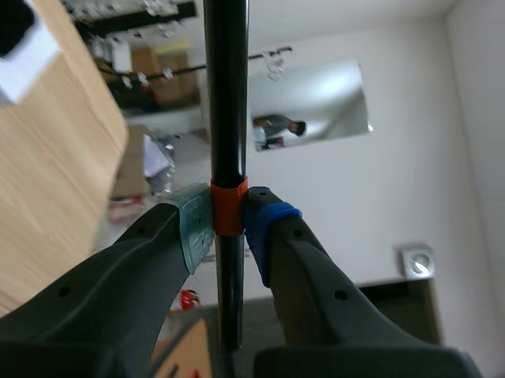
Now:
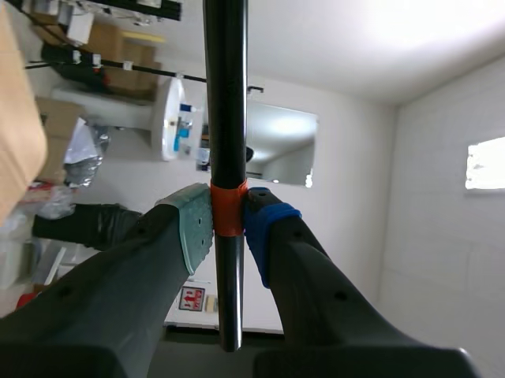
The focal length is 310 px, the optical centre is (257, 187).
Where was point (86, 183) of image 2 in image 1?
[167, 189]
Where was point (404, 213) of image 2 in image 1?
[484, 126]
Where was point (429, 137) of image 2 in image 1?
[490, 33]
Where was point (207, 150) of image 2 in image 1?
[260, 128]
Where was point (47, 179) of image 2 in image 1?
[134, 194]
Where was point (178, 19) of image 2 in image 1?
[195, 14]
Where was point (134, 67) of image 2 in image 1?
[173, 72]
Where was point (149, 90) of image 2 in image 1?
[192, 93]
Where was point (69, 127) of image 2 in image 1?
[139, 146]
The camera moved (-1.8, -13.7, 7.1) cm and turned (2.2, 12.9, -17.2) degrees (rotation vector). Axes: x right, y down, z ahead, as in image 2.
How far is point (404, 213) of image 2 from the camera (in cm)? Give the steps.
Same point in image 1: (484, 126)
Lens distortion: small
With the camera's turn undone = (484, 126) rotated by (-2.2, -12.9, 17.2) degrees = (396, 196)
Disparity in y = 196 - 213 = -17 px
Pixels from centre = 196 - 187 = 9 px
Depth = (focal length * move down - pixels from centre * move ahead) / disparity = (310 * (-13.7) - 9 * 7.1) / (-17) = (-4247 - 63.9) / (-17) = -4310.9 / (-17) = 253.6 cm
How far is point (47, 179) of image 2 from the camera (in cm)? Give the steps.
Same point in image 1: (134, 194)
Lens distortion: small
With the camera's turn undone = (134, 194) rotated by (-2.2, -12.9, 17.2) degrees = (47, 155)
Disparity in y = 155 - 179 = -24 px
Pixels from centre = 155 - 187 = -32 px
Depth = (focal length * move down - pixels from centre * move ahead) / disparity = (310 * (-13.7) - (-32) * 7.1) / (-24) = (-4247 - (-227.2)) / (-24) = -4019.8 / (-24) = 167.5 cm
